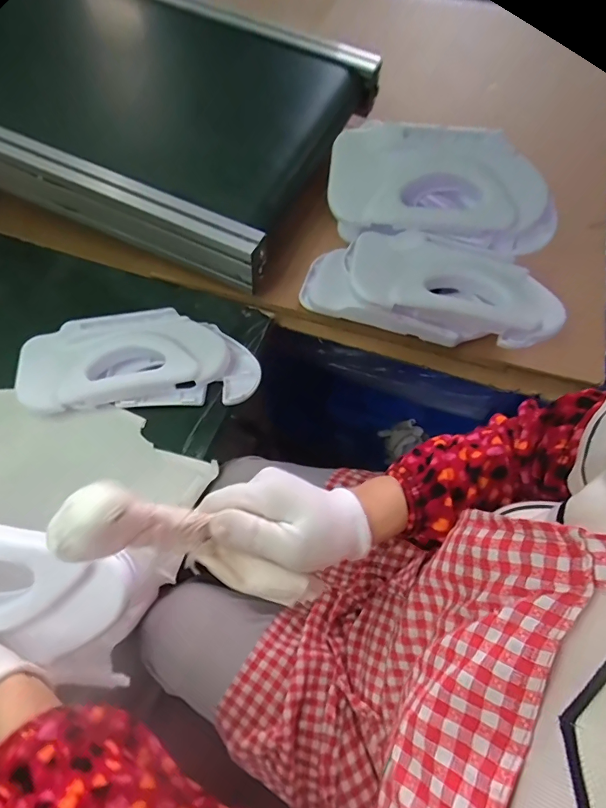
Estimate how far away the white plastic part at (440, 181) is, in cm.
53.5
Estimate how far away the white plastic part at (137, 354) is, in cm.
54.8
